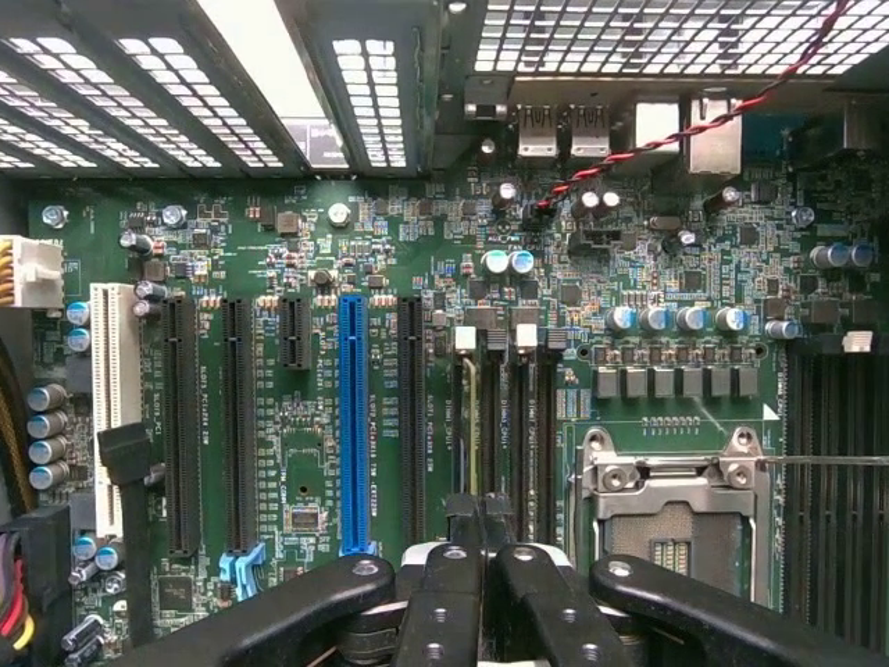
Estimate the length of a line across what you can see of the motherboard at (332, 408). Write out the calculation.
Physical size ≈ 27.1 cm
Endpoints: (35, 422), (786, 389)
Size in the image = √((786 − 35)² + (422 − 389)²) = 752 px
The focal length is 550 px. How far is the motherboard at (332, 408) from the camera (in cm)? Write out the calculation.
Depth = focal length × physical size / size in the image = 550 × 27.1 / 752 = 19.8 cm
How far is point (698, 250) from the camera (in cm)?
20.1
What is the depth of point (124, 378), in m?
0.18
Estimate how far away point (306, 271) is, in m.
0.20
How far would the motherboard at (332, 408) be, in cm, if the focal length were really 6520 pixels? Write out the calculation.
Depth = focal length × physical size / size in the image = 6520 × 27.1 / 752 = 235.0 cm
